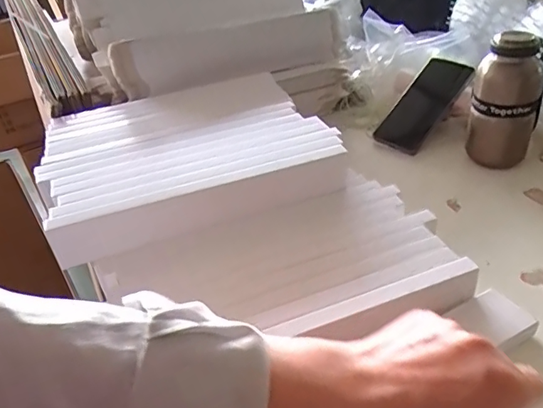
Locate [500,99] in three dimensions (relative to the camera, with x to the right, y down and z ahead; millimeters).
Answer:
(273, -125, 599)

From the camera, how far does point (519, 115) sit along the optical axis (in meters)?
0.595

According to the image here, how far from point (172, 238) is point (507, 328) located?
1.090ft

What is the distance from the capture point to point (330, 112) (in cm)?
80.5

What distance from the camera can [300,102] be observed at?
30.20 inches

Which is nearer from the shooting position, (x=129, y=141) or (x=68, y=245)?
(x=68, y=245)

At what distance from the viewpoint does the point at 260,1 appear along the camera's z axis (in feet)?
2.923

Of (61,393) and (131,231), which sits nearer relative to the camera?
(61,393)

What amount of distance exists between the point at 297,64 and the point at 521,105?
1.110ft

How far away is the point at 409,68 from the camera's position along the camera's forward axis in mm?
777

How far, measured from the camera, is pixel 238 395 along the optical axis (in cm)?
26.5

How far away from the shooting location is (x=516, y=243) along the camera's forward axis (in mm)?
540

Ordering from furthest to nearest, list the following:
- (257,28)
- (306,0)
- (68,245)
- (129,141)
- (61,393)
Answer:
1. (306,0)
2. (257,28)
3. (129,141)
4. (68,245)
5. (61,393)

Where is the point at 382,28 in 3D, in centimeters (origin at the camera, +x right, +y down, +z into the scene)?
(18.0, -28.4, 81.3)

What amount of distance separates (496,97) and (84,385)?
549 mm

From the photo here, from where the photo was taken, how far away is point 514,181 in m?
0.636

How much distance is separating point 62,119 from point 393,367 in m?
0.545

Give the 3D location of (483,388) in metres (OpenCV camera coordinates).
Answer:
(0.110, 0.096, 0.262)

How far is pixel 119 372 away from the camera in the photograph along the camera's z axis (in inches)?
10.24

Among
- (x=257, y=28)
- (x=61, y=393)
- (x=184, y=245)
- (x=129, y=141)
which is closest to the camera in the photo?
(x=61, y=393)

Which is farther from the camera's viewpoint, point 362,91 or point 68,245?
point 362,91

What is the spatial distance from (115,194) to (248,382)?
0.305 metres

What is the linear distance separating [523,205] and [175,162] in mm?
411
